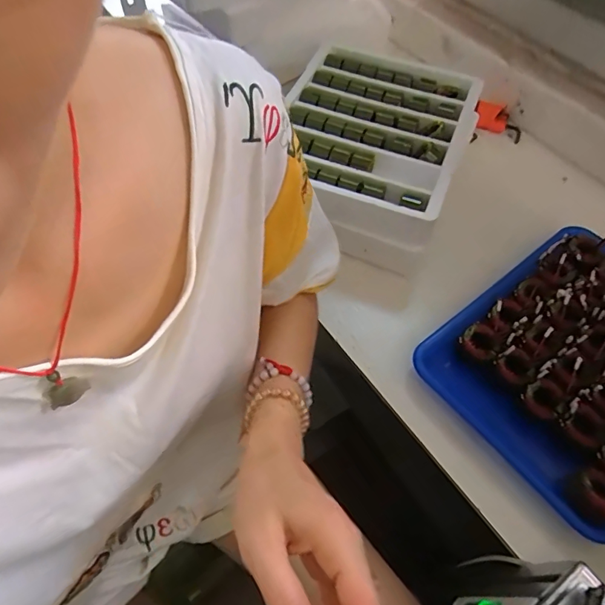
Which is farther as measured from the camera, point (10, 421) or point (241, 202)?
point (241, 202)

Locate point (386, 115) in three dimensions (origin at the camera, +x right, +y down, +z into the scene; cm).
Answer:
(11.7, -26.2, 63.5)

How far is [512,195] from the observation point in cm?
69.0

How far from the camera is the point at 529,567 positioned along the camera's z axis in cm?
41.6

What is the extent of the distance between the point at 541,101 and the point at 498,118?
67 millimetres

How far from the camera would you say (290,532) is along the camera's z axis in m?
0.266

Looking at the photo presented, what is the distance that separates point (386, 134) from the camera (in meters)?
0.618

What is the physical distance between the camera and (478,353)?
0.504 metres

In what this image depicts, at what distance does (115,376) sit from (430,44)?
827 millimetres

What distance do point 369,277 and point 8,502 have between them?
451 mm

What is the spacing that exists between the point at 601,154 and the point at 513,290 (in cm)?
31.5

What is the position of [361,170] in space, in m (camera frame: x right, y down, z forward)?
(0.075, -0.166, 0.575)

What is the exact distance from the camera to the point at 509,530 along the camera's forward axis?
433mm

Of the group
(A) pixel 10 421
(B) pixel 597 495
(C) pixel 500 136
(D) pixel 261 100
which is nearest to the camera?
(A) pixel 10 421

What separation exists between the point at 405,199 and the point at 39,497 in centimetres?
45.9

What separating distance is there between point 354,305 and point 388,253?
8.4 cm

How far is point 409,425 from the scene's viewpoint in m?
0.493

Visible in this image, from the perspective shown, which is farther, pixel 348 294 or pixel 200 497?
pixel 348 294

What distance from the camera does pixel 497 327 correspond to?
51.7cm

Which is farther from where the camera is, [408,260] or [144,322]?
[408,260]

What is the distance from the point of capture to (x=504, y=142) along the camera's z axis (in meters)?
0.752

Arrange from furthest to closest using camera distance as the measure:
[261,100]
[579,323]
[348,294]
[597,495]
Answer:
1. [348,294]
2. [579,323]
3. [597,495]
4. [261,100]

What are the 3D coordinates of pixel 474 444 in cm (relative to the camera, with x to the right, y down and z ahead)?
(17.6, 14.6, 46.6)
